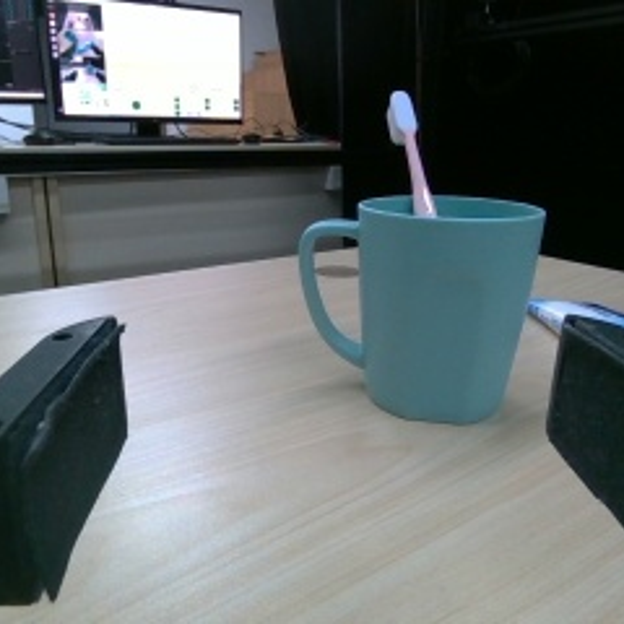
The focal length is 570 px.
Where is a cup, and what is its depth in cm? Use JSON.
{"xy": [448, 266], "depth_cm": 24.1}
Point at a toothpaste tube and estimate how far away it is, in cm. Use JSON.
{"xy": [549, 310], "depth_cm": 40.1}
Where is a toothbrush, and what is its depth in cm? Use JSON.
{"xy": [401, 110], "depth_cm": 32.5}
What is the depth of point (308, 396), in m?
0.303
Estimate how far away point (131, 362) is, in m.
0.344
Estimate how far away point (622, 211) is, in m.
1.179
